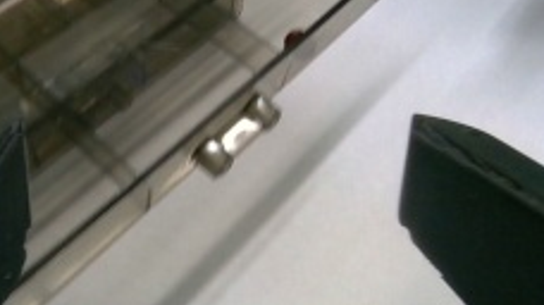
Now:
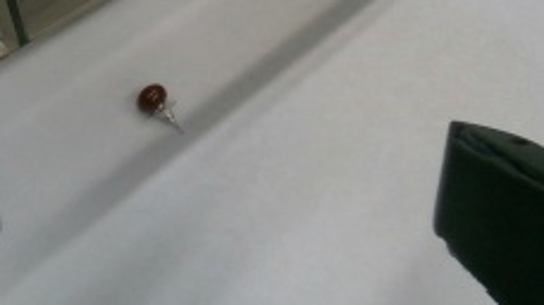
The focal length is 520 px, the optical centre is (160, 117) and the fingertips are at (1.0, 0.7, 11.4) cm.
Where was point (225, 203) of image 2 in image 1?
out of view
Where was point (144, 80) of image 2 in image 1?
out of view
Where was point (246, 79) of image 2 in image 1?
[175, 296]
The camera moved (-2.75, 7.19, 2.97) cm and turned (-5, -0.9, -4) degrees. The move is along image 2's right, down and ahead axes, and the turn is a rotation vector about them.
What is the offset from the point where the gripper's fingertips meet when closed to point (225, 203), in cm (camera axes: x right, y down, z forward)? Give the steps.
Match in image 1: out of view, so can't triangulate
Depth by eye ≈ 17.2 cm
Right of the camera = (x - centre x) · depth / focal length = (225 - 160) · 17.2 / 520 = 2.1 cm
Down from the camera = (y - centre y) · depth / focal length = (203 - 117) · 17.2 / 520 = 2.8 cm
Offset = (right, down, depth) - fingertips = (2.1, 2.8, 17.2) - (1.0, 0.7, 11.4) = (1.1, 2.1, 5.8) cm
Would closing now pinch that exact spot? no
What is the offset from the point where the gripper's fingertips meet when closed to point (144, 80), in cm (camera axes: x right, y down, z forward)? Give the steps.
Match in image 1: out of view, so can't triangulate
Depth by eye ≈ 19.6 cm
Right of the camera = (x - centre x) · depth / focal length = (144 - 160) · 19.6 / 520 = -0.6 cm
Down from the camera = (y - centre y) · depth / focal length = (80 - 117) · 19.6 / 520 = -1.4 cm
Offset = (right, down, depth) - fingertips = (-0.6, -1.4, 19.6) - (1.0, 0.7, 11.4) = (-1.6, -2.1, 8.2) cm
Would closing now pinch that exact spot? no
